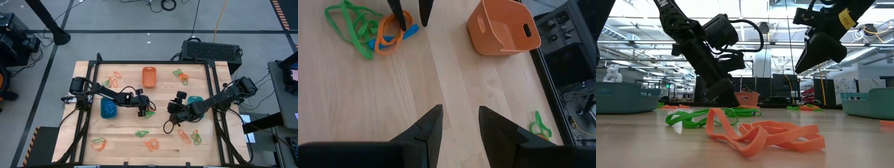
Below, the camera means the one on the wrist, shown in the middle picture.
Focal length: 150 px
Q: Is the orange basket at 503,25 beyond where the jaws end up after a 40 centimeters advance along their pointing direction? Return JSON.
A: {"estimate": false}
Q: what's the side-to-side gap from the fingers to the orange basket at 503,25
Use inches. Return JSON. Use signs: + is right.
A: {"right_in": 4.9}
